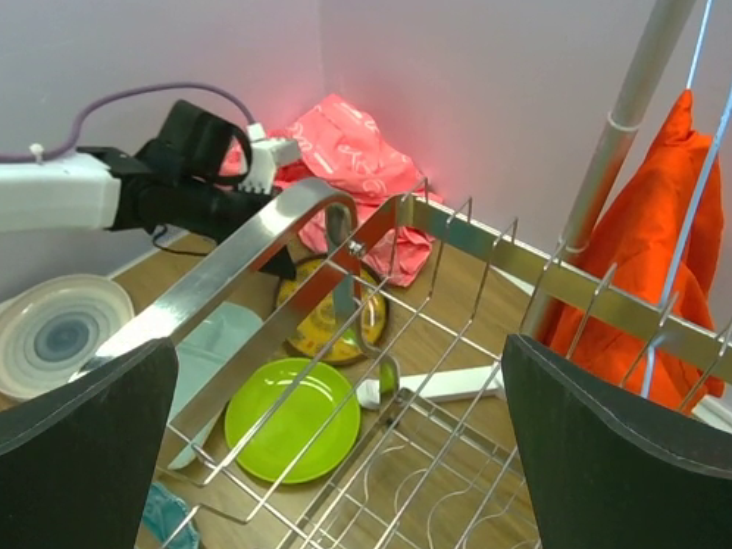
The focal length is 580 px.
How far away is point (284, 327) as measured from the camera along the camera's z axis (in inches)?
12.62

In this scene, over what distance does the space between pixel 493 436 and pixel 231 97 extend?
1.896ft

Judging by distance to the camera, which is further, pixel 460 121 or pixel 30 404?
pixel 460 121

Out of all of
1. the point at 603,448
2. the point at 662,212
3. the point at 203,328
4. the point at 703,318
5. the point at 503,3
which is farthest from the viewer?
the point at 203,328

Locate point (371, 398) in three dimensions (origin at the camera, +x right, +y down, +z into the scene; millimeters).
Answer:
(6, 140, 657)

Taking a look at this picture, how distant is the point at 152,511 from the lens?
581 millimetres

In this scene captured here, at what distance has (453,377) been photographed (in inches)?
26.53

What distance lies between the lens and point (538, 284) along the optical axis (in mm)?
343

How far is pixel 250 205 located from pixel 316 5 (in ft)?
1.235

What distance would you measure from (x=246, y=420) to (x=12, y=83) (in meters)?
0.451

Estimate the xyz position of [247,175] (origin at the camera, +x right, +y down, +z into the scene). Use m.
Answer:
(-0.137, -0.114, 0.664)

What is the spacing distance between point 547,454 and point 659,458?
1.75 inches

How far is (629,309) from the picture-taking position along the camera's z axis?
315 mm

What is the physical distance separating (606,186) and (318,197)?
0.787 ft

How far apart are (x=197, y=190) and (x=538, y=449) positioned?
514mm

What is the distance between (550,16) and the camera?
1.916ft

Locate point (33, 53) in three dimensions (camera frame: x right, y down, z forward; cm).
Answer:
(-36.2, -24.0, 61.6)

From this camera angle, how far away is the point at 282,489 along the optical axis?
2.009 feet

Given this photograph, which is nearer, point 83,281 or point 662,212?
point 662,212

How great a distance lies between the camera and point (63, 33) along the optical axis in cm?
62.6

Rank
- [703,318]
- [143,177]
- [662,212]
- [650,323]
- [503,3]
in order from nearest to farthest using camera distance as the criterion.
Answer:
[650,323]
[662,212]
[703,318]
[143,177]
[503,3]

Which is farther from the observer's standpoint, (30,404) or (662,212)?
(662,212)

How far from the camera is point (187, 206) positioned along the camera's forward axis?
22.35 inches
